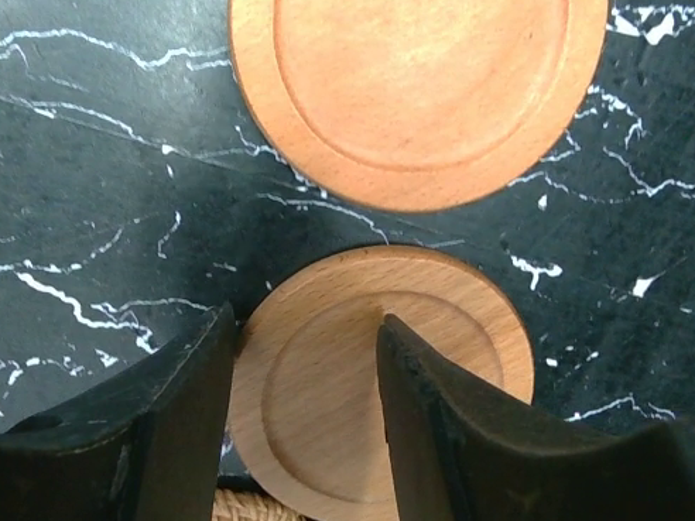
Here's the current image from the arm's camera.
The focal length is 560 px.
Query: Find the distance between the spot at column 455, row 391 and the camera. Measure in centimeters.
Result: 9.2 centimeters from the camera.
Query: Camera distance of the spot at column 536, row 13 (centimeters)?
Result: Estimated at 13.3 centimeters.
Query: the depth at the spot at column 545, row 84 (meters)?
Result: Maybe 0.138 meters.
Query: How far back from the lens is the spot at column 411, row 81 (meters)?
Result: Its depth is about 0.133 meters.
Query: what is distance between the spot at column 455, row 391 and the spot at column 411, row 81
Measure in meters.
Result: My estimate is 0.077 meters.
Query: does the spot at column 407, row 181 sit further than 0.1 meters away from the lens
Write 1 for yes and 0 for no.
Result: 1
